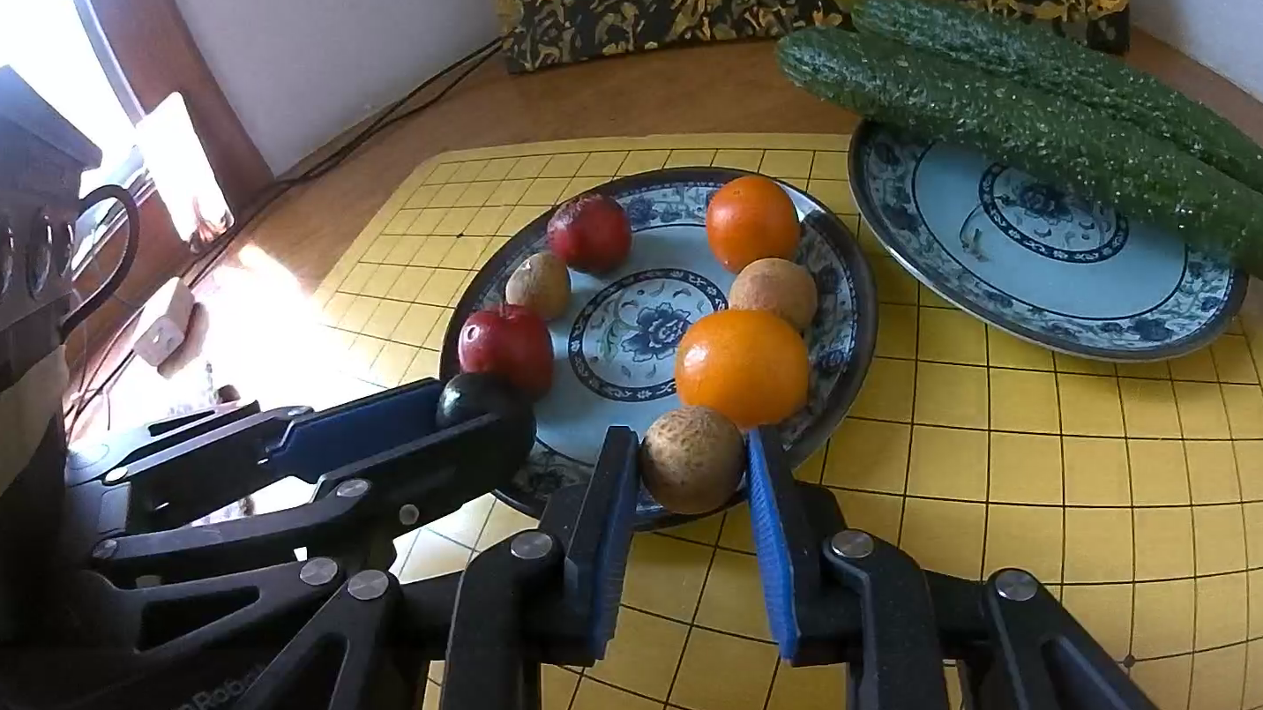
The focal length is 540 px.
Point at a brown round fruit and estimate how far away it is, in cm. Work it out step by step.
Position in the image: (691, 458)
Edge pixels: (692, 407), (692, 515)
Size in pixels = 515 - 407 = 108 px
Actual size ≈ 2.4 cm
Distance = focal length · actual size / size in pixels = 540 · 2.4 / 108 = 12.0 cm
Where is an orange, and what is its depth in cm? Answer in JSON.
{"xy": [741, 368], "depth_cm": 13.1}
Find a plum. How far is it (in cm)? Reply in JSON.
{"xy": [465, 396], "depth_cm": 13.6}
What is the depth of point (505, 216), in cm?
25.5
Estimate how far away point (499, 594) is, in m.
0.07
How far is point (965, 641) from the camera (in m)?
0.06
